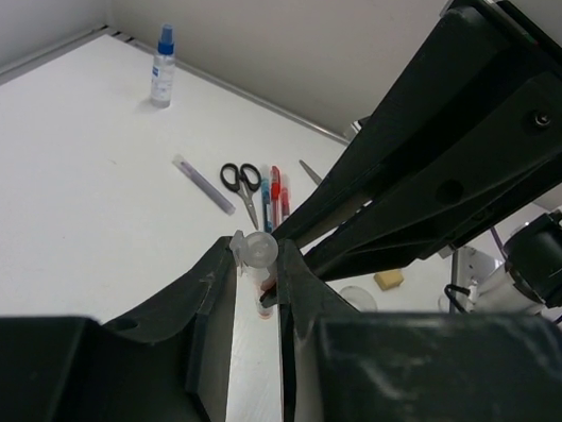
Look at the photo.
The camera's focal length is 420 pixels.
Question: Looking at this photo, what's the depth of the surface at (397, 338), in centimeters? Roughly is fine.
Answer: 3 centimeters.

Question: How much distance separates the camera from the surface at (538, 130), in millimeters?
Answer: 119 millimeters.

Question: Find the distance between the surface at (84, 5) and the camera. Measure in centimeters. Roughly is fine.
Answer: 74 centimeters.

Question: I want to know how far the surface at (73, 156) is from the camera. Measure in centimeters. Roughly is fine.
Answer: 52 centimeters.

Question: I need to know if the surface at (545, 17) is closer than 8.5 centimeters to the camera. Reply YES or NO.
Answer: NO.

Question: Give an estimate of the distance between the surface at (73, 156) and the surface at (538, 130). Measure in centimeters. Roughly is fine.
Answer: 53 centimeters.

